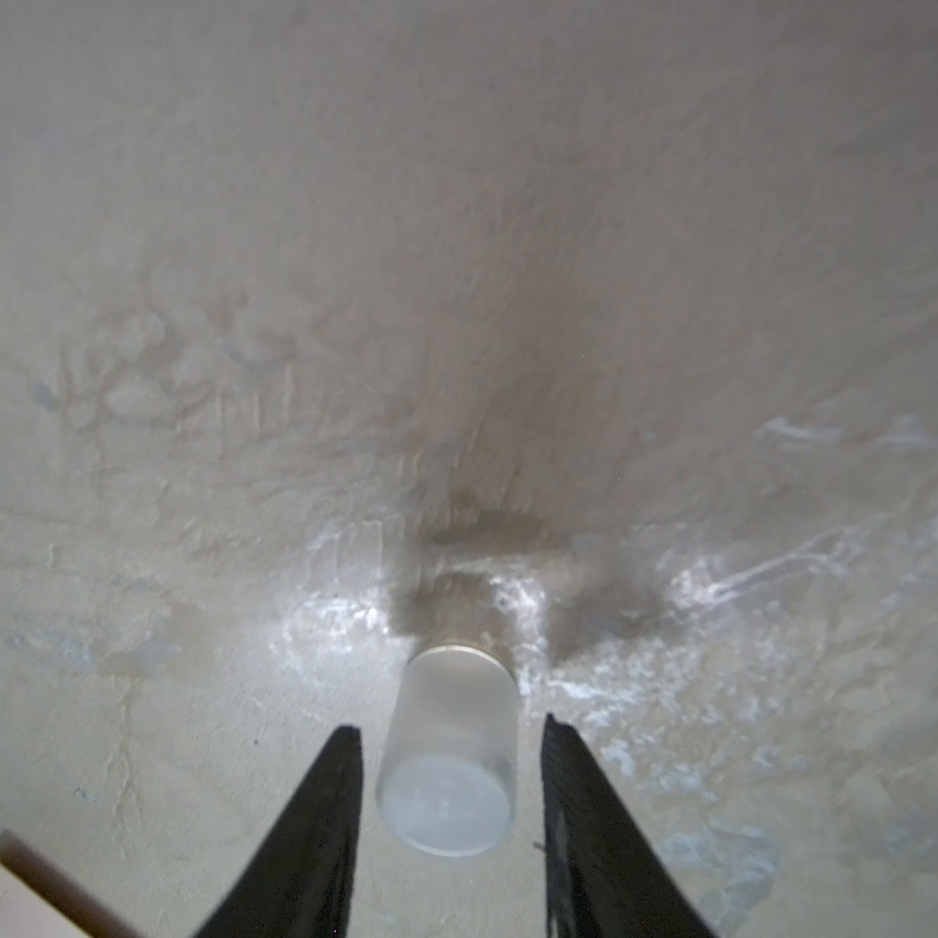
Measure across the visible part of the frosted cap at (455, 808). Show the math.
Physical size ≈ 2.3 cm
Opposite edges: (383, 784), (510, 826)
Apparent size = √((510 - 383)² + (826 - 784)²) = 134 px
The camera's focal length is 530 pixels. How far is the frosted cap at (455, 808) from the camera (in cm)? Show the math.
Depth = focal length × physical size / apparent size = 530 × 2.3 / 134 = 9.1 cm
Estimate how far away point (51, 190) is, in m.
0.088
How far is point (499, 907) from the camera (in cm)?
13.7
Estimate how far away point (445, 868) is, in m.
0.134
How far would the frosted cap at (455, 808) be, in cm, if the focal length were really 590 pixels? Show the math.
Depth = focal length × physical size / apparent size = 590 × 2.3 / 134 = 10.1 cm
